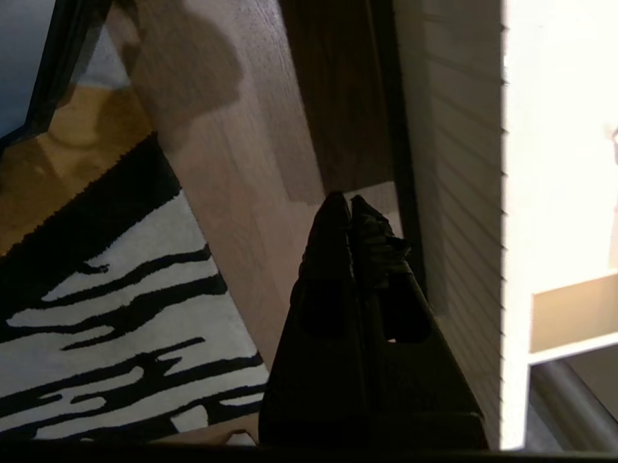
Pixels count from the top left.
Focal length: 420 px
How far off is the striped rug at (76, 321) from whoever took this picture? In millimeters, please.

701 millimeters

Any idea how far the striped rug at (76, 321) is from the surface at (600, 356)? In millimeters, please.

762 millimeters

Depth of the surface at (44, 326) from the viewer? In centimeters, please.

69.8 centimeters

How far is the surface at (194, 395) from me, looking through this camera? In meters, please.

0.816 meters

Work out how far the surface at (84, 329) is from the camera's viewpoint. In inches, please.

28.0 inches

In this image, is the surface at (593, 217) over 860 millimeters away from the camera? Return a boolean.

False

